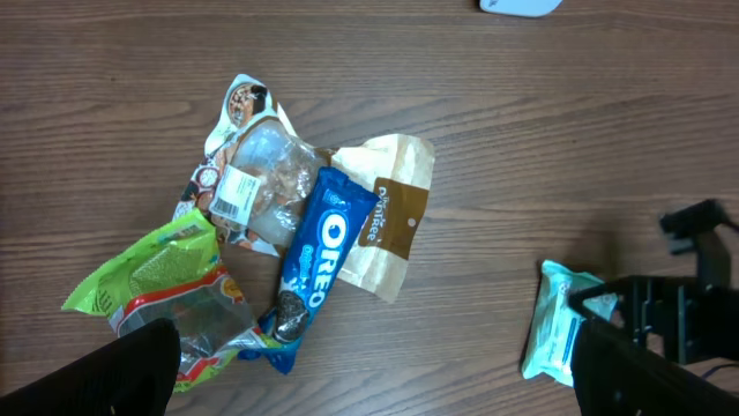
- distance from the point at (28,35) to the point at (486,247)? Give it in centimeters.
- About 49.6 centimeters.
- Distance, the point at (405,56) to the point at (418,154)? Give it in centimeters.
- Roughly 13.2 centimeters.
- What distance separates the point at (28,35) from the camera? Give it in centimeters.
- Maybe 34.9 centimeters.
- Please report the distance between the lens and the point at (418,154). Give it in centimeters.
- It's roughly 34.2 centimeters from the lens.
- I want to know how far the point at (373,274) is from the point at (200,370). Give it in centimeters.
- 16.8 centimeters or so.
- I'm trying to tell which is farther from the camera, the point at (486,247) or the point at (200,370).
- It's the point at (486,247).
- Depth reading at the point at (373,274)? Give it in centimeters.
- It's roughly 36.4 centimeters from the lens.
